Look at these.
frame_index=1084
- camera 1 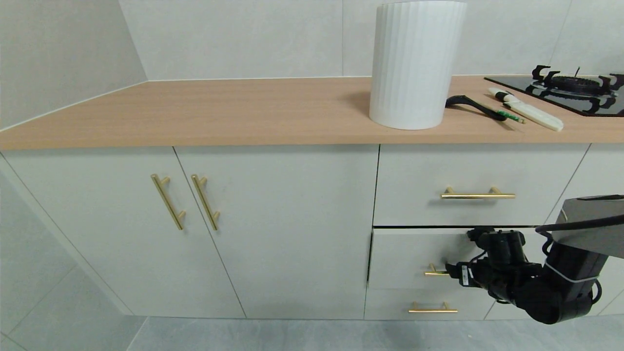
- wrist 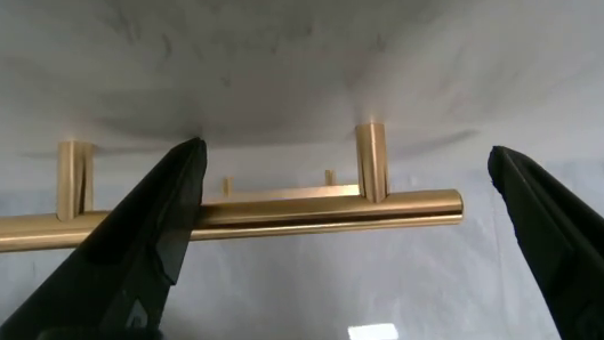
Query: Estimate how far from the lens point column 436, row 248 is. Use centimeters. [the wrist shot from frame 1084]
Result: 55.4cm.
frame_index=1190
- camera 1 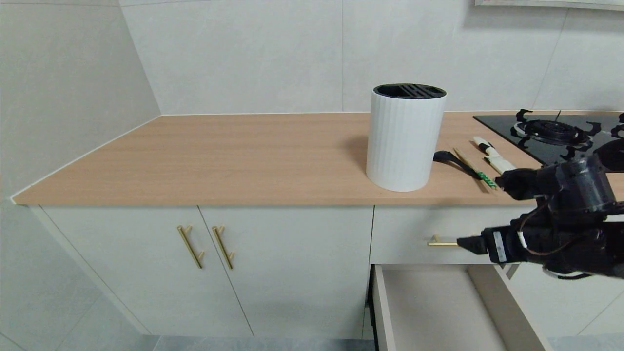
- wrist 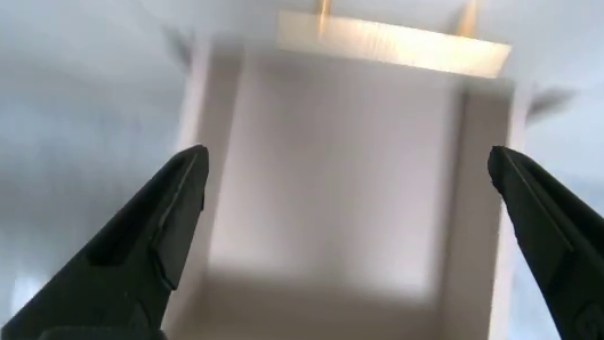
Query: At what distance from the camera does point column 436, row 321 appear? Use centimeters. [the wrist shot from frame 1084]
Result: 53.8cm.
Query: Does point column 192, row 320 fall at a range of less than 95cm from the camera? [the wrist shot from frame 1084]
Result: Yep.
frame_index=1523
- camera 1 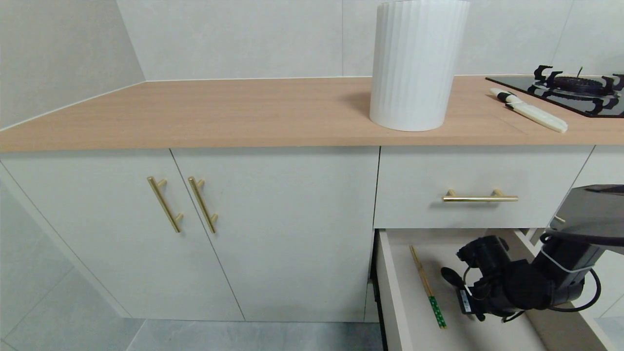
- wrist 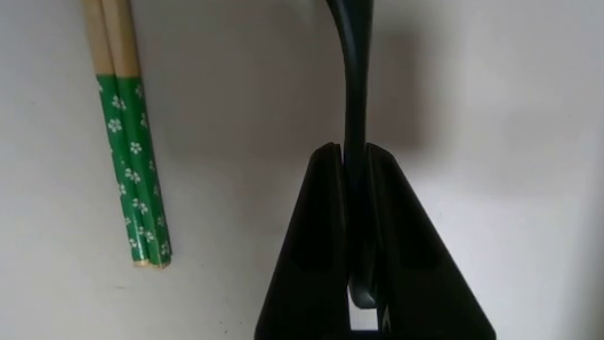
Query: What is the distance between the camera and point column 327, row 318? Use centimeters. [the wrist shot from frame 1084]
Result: 54.4cm.
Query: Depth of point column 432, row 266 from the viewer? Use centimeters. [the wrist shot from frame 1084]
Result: 55.0cm.
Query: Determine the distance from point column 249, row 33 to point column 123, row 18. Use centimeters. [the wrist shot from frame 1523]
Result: 4.2cm.
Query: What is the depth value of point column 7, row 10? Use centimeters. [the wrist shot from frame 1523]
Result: 13.8cm.
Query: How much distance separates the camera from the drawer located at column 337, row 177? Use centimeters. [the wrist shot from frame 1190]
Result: 53.2cm.
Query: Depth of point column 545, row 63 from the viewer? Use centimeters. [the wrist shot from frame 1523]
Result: 13.9cm.
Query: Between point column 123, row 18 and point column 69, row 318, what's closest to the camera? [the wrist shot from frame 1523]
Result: Point column 123, row 18.
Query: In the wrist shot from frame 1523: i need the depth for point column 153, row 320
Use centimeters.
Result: 17.1cm.
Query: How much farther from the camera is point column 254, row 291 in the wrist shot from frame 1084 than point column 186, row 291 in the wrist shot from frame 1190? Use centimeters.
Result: 11.5cm.
